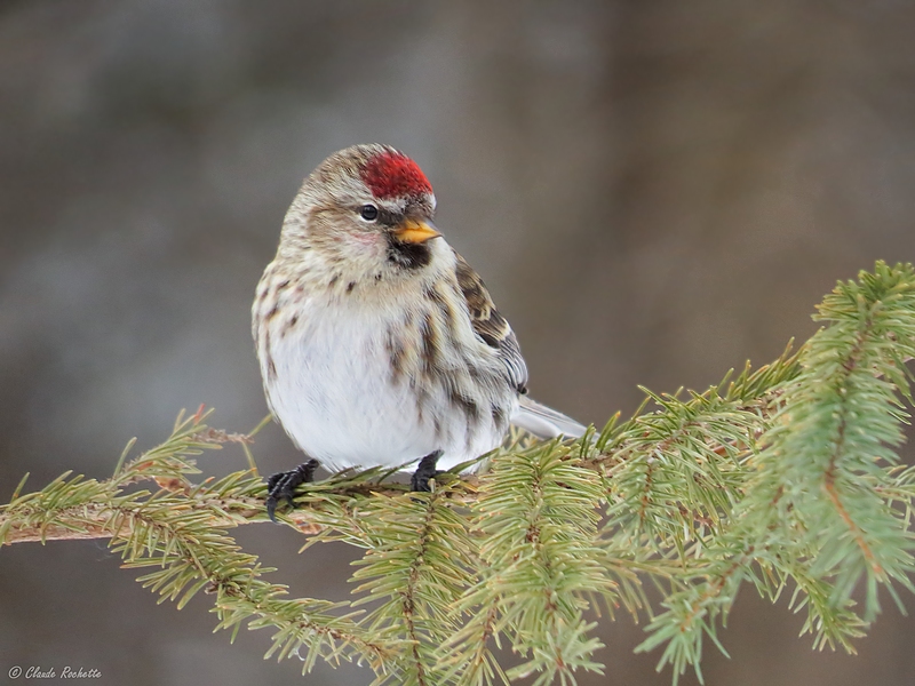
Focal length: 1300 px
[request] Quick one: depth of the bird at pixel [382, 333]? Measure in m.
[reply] 0.287 metres
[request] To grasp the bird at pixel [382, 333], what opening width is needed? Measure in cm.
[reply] 5.5 centimetres
